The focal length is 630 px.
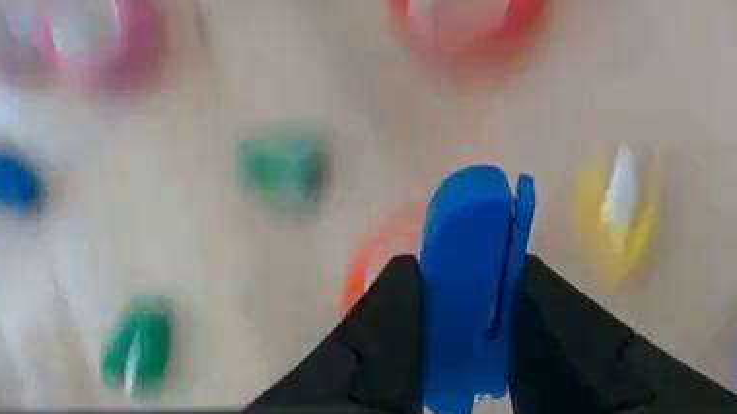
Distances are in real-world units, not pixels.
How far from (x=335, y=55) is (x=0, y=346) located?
24.6 centimetres

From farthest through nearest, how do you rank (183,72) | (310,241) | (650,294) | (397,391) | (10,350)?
(10,350)
(183,72)
(310,241)
(650,294)
(397,391)

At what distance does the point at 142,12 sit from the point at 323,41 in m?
0.104

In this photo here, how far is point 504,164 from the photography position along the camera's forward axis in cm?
25.6

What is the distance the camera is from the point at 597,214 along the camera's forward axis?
235mm

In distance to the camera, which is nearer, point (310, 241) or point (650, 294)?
point (650, 294)

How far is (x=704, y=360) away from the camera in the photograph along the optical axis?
0.219 metres

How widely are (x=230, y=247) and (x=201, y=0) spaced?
13.1 centimetres

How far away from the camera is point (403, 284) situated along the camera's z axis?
0.092 meters

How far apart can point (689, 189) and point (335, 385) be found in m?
0.205

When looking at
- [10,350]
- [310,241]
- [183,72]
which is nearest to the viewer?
[310,241]

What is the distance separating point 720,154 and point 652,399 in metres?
0.196

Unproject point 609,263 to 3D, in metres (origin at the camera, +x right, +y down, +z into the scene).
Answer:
(0.089, 0.021, 0.230)

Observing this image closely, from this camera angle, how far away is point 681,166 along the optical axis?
0.228 meters

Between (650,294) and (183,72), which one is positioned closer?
(650,294)

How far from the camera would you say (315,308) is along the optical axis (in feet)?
0.934

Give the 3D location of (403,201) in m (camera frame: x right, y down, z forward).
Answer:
(0.015, -0.003, 0.273)

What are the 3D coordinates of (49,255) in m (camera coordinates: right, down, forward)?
(-0.172, 0.026, 0.354)

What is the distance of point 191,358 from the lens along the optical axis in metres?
0.309

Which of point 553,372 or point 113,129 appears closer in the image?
point 553,372

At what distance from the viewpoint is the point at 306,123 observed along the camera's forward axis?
29.6 centimetres

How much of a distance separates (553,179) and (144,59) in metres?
0.215

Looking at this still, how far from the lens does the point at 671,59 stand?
0.766ft
